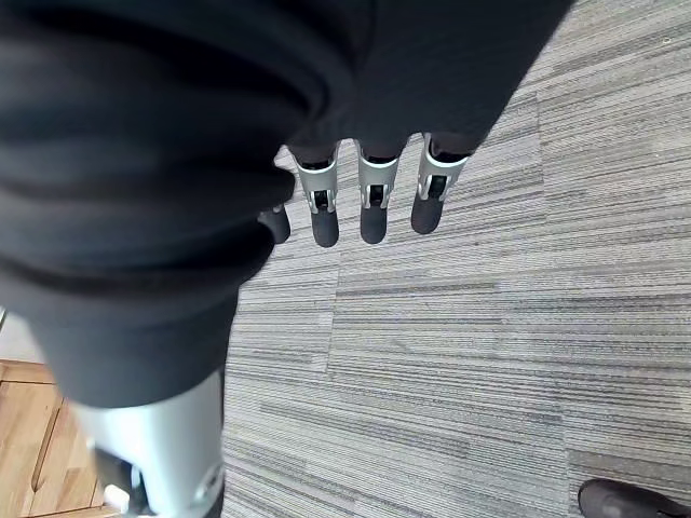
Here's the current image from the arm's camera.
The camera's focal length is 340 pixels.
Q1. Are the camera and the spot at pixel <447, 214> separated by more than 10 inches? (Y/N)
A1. Y

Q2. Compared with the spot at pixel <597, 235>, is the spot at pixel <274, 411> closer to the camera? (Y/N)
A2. N

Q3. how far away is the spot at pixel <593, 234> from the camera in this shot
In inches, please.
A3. roughly 21.5 inches

